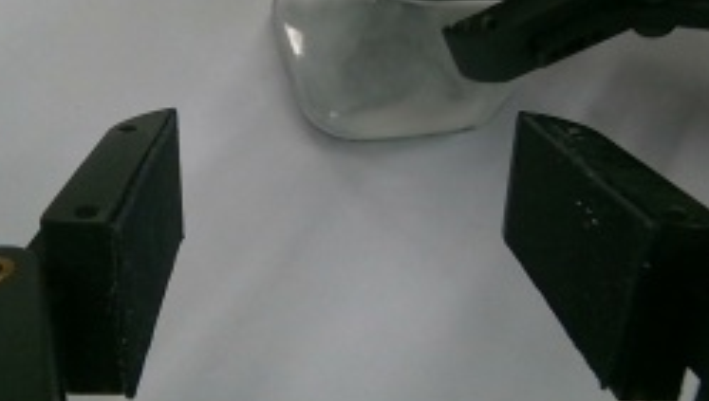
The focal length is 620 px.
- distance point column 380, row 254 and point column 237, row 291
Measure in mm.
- Approximately 45 mm
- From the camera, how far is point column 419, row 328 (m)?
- Approximately 0.182 m
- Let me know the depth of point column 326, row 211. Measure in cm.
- Approximately 19.0 cm
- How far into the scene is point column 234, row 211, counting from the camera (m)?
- Approximately 0.180 m
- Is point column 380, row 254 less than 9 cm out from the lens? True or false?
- False
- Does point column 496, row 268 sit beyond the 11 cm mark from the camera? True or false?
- True
